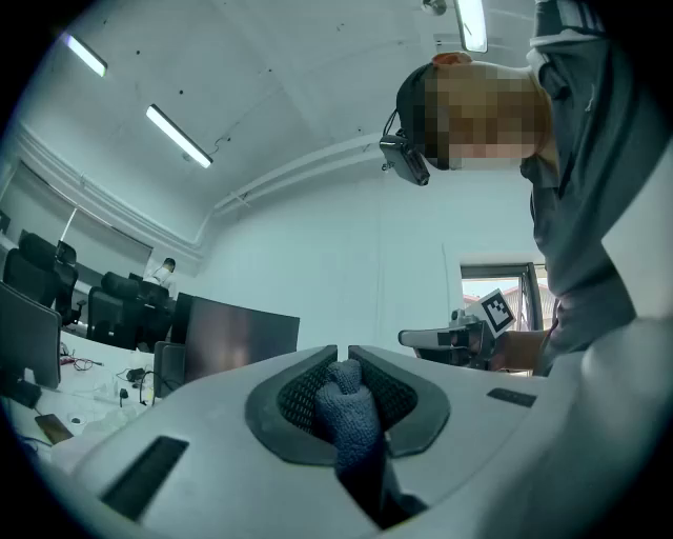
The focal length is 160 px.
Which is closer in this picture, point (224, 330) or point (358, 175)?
point (224, 330)

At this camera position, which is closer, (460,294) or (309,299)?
(460,294)

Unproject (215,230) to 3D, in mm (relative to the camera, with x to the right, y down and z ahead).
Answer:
(-2457, -766, 2648)

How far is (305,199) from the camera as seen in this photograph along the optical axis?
1.977 metres

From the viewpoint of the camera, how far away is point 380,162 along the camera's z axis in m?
1.705

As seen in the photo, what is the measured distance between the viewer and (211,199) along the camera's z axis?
95.24 inches

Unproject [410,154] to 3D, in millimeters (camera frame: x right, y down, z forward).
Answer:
(88, -140, 160)

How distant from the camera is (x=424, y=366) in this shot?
0.070 metres

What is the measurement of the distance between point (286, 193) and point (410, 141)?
2.507 metres

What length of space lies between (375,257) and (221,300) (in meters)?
2.157

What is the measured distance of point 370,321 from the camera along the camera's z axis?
111.5 cm

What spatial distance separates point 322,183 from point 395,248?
1.401 meters

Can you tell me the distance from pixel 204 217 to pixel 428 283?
351.8cm

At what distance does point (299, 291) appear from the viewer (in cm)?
148.1

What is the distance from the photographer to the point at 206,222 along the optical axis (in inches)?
91.17

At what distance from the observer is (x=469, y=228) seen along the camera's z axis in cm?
103.5
